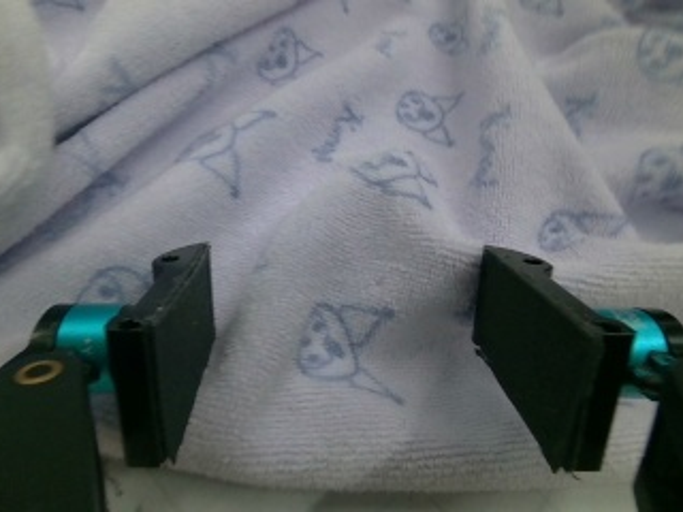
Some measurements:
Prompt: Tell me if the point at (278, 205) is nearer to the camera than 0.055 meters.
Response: nope

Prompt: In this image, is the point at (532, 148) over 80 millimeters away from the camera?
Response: yep

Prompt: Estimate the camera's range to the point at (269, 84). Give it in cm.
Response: 14.6 centimeters

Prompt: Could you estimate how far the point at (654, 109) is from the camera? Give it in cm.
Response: 18.0 centimeters

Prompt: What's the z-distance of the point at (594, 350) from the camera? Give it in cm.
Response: 6.9 centimeters

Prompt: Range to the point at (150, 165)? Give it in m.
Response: 0.119 meters

